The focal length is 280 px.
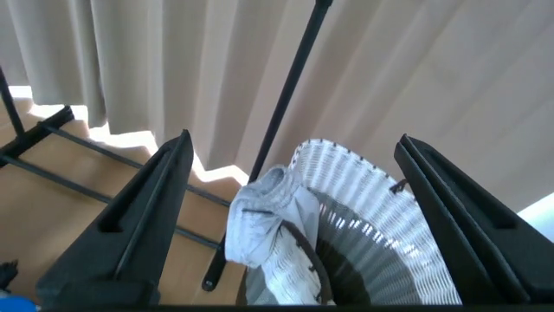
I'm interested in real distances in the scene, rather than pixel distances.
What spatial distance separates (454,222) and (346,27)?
0.624 m

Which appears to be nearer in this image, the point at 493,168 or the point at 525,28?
the point at 525,28

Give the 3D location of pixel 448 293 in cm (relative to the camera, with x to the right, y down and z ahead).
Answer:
(33.2, 26.8, 54.3)

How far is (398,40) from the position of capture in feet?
2.043

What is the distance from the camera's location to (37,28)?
810mm

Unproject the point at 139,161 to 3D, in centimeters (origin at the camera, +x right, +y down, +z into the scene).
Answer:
(-49.8, 1.8, 98.8)

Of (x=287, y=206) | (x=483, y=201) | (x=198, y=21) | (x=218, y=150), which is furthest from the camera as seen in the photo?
(x=218, y=150)

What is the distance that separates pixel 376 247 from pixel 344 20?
554 millimetres

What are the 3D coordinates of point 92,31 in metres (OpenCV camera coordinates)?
(-0.522, -0.348, 0.760)

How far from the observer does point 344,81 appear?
741 millimetres

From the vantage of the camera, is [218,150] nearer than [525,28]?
No

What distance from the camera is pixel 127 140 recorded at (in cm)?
102.6

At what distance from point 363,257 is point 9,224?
38.08 inches

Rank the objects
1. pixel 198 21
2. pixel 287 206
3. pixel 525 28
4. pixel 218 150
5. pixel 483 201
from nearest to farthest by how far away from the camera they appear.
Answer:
pixel 483 201
pixel 287 206
pixel 525 28
pixel 198 21
pixel 218 150

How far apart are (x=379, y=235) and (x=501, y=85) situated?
44.9cm

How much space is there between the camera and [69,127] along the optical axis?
3.262ft

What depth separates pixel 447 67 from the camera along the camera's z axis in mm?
639

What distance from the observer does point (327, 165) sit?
2.319ft

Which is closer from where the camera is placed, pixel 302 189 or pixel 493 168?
pixel 302 189

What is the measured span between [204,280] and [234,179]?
0.386 meters

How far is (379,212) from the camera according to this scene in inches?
26.59

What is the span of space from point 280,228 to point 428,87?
1.722 ft

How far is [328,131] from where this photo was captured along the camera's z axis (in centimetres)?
84.7
